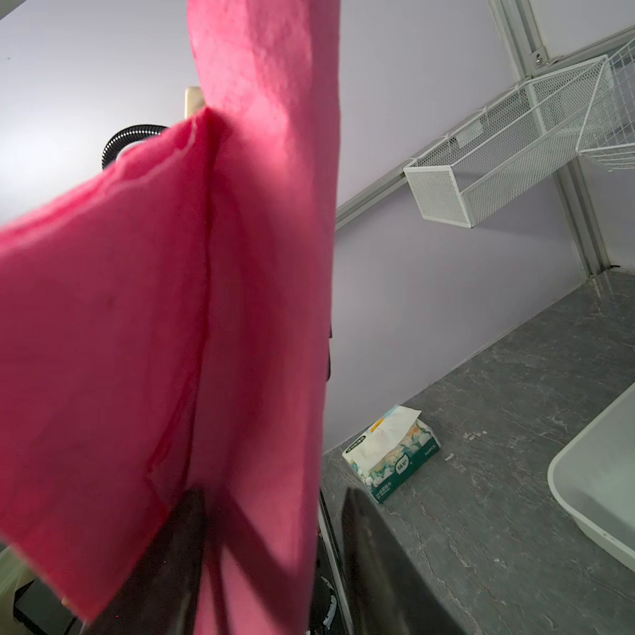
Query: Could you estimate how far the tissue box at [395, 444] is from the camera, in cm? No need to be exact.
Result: 59cm
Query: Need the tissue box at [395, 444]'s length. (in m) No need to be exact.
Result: 0.14m
